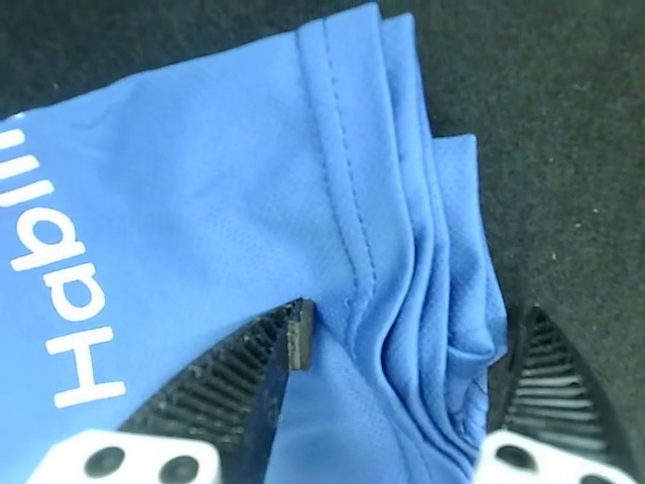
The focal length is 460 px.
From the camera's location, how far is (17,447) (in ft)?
0.465

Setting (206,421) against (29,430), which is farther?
(29,430)

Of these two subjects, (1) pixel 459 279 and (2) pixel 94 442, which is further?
(1) pixel 459 279

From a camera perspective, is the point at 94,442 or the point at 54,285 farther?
the point at 54,285

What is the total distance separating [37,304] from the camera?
0.148m

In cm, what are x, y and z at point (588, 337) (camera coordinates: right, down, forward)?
(7.5, 2.8, 12.9)

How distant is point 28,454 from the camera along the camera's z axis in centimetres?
14.1

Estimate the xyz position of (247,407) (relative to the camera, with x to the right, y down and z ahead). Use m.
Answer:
(-0.014, 0.034, 0.090)

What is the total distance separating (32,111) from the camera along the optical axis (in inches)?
5.25

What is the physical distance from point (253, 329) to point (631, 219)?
99 millimetres

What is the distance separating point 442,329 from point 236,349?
1.99 inches

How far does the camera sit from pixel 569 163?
11.4cm

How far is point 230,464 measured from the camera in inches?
3.16

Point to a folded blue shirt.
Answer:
(182, 202)

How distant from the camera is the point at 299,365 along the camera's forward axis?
0.119 metres

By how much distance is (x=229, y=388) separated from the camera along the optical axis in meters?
0.094

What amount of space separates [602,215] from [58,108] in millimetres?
151
